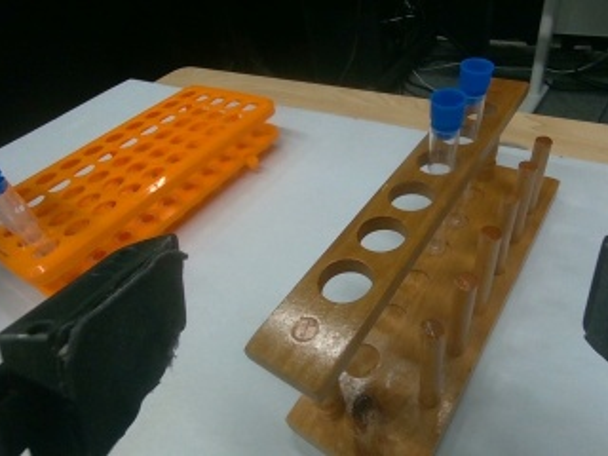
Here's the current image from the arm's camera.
[request] Depth to the spot at pixel (156, 436), please. (Unit: centimetres)
[reply] around 22.7 centimetres
[request] From this vantage point, how far off is the spot at pixel (285, 38) in centimetres?
[reply] around 157.6 centimetres
[request] depth of the spot at pixel (489, 323)
(Unit: centimetres)
[reply] around 21.6 centimetres
